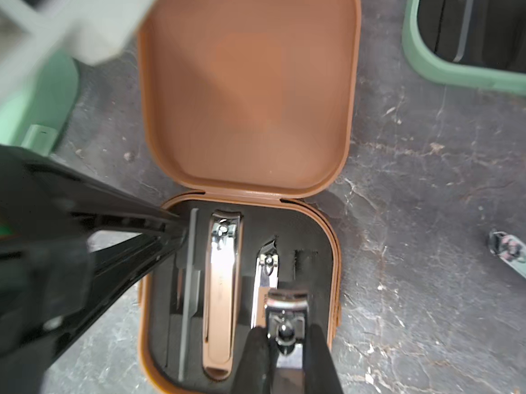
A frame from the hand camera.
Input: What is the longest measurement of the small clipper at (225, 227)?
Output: The real-world length of the small clipper at (225, 227) comes to approximately 0.091 m.
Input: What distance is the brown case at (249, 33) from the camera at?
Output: The distance between the lens and the brown case at (249, 33) is 0.153 m.
